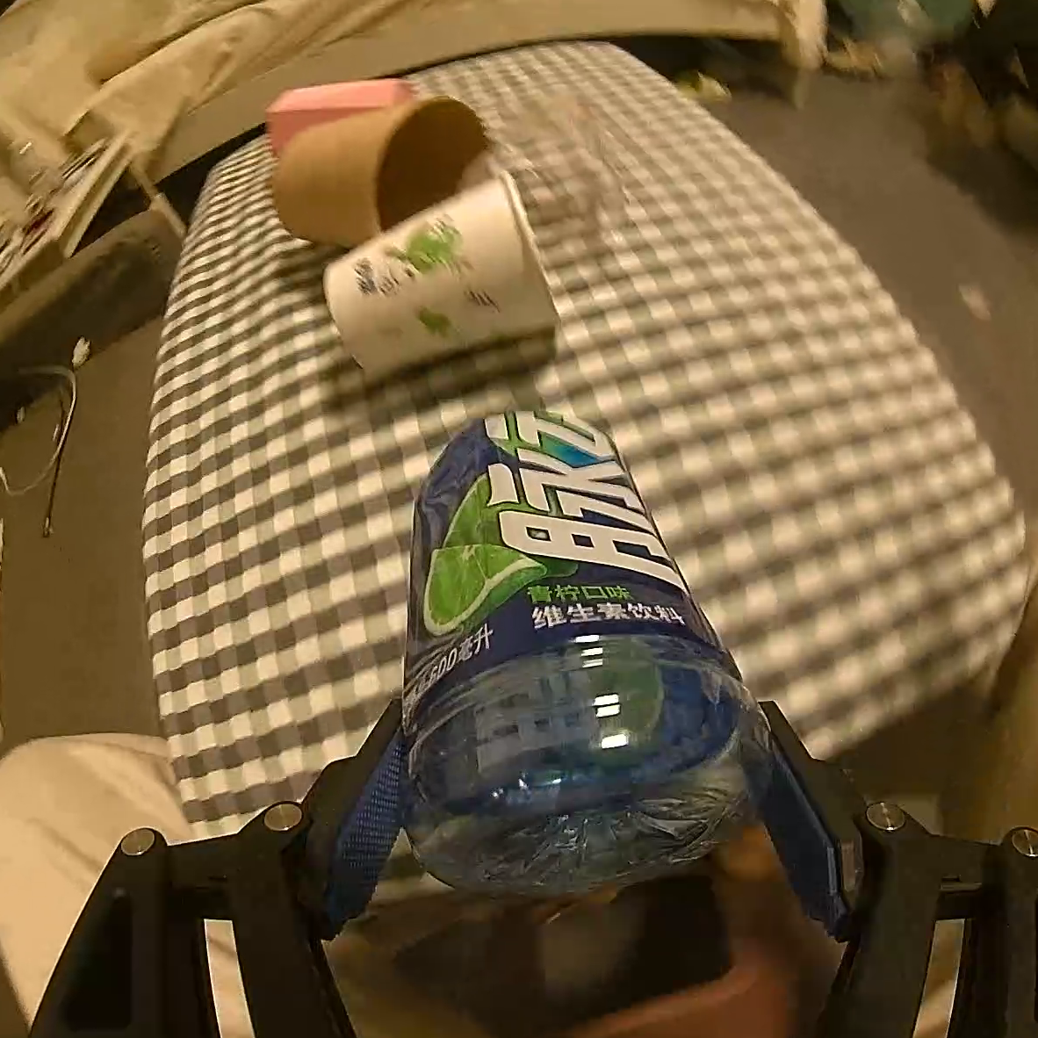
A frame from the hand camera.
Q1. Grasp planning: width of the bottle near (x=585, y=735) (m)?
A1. 0.064

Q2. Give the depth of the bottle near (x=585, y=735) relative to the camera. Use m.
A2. 0.079

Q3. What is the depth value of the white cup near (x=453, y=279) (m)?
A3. 0.167

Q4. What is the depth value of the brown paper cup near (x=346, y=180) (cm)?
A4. 17.1

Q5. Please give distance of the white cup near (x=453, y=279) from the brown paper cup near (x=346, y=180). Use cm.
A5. 8.7

